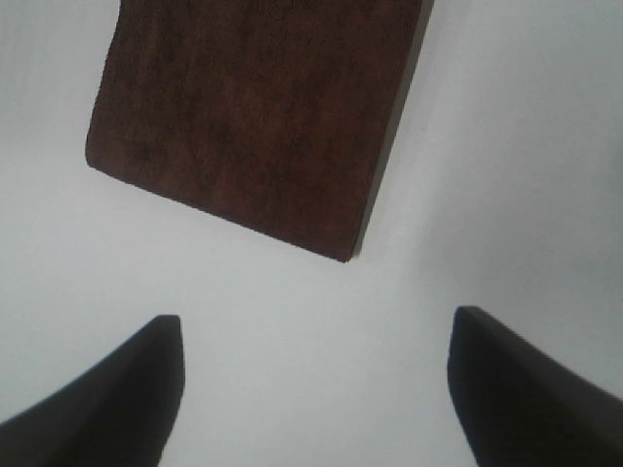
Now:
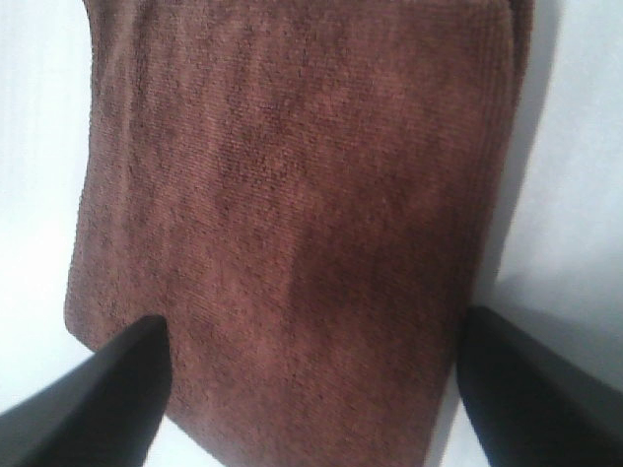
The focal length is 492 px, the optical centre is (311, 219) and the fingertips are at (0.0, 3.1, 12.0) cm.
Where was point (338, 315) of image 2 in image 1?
[326, 90]
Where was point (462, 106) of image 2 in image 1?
out of view
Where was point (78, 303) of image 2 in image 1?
[100, 136]
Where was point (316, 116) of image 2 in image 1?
out of view
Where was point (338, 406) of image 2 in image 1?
[323, 149]
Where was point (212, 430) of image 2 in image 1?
[225, 197]
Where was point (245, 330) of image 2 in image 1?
[256, 120]
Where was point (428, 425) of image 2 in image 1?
[380, 139]
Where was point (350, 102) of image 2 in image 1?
out of view
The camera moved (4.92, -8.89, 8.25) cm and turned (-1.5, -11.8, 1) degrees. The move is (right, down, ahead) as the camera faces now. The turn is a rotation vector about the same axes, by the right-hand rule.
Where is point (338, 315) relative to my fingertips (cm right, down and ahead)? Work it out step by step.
Match in image 1: (326, 90)
Lens distortion: small
With the camera's turn undone = (326, 90) rotated by (1.5, 11.8, -1) degrees = (428, 71)
Shift in y = 71 - 315 = -244 px
Pixels from centre = 71 - 219 = -148 px
Depth = (focal length · move down - pixels from centre · move ahead) / shift = (492 · (-8.89) - (-148) · 8.25) / (-244) = (-4373.88 - (-1221)) / (-244) = -3152.88 / (-244) = 12.9 cm
Right of the camera = (x - centre x) · depth / focal length = (338 - 311) · 12.9 / 492 = 0.7 cm
Down from the camera = (y - centre y) · depth / focal length = (315 - 219) · 12.9 / 492 = 2.5 cm
Offset = (right, down, depth) - fingertips = (0.7, 2.5, 12.9) - (0.0, 3.1, 12.0) = (0.7, -0.6, 0.9) cm
Between the fingers? maybe
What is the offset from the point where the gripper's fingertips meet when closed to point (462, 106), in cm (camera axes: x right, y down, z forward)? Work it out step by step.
Match in image 1: out of view, so can't triangulate
Estimated depth ≈ 10.4 cm
Right of the camera = (x - centre x) · depth / focal length = (462 - 311) · 10.4 / 492 = 3.2 cm
Down from the camera = (y - centre y) · depth / focal length = (106 - 219) · 10.4 / 492 = -2.4 cm
Offset = (right, down, depth) - fingertips = (3.2, -2.4, 10.4) - (0.0, 3.1, 12.0) = (3.2, -5.5, -1.6) cm
Between the fingers? no
